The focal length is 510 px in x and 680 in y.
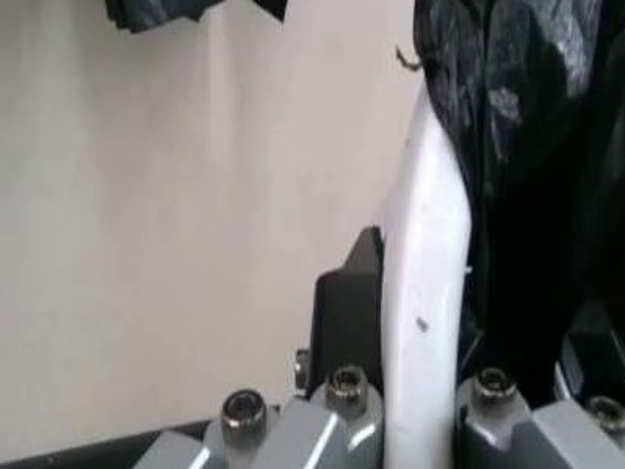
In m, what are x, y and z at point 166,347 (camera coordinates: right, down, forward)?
(-0.150, 0.088, 0.533)

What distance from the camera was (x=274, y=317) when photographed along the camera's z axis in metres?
0.583

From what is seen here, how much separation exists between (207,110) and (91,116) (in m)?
0.094

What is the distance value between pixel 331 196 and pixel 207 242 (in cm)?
13.7

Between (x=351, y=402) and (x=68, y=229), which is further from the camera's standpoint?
(x=68, y=229)

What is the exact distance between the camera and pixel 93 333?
0.488 metres

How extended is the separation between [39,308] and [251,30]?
0.849 feet

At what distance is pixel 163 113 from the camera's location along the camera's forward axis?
44.1cm

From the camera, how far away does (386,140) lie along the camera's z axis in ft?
1.821

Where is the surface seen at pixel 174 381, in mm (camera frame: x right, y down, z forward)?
(-148, 120, 554)

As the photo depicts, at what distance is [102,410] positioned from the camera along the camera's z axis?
526 millimetres

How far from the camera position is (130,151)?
441mm

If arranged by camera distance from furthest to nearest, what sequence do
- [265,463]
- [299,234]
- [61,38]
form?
[299,234], [61,38], [265,463]

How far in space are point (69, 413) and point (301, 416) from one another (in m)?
0.501

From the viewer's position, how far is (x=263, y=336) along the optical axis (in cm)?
58.7

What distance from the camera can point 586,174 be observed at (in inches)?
4.12

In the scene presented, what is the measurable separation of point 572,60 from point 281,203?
1.443 feet

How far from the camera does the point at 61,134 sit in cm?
41.0

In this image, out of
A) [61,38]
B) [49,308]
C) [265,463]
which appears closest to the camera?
[265,463]

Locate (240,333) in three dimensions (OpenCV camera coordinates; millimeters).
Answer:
(-79, 83, 570)

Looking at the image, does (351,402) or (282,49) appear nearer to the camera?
(351,402)

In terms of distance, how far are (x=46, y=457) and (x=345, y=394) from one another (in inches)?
20.62

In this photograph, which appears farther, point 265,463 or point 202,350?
point 202,350
